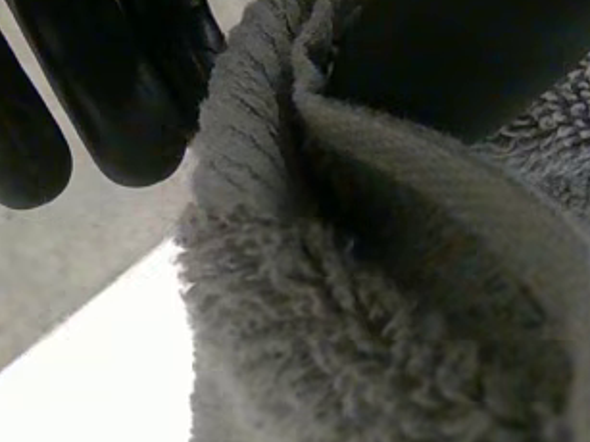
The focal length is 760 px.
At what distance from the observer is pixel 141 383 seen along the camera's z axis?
44.1 cm

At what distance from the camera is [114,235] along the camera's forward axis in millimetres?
651

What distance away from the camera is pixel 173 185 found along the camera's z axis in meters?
0.671

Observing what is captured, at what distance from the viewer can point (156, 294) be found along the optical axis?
0.558 metres

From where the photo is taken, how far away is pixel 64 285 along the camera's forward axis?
636 mm

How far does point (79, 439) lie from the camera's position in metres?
0.423

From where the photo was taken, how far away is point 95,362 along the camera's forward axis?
51.0cm

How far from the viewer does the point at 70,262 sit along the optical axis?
637mm

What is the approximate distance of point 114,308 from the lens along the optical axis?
588mm
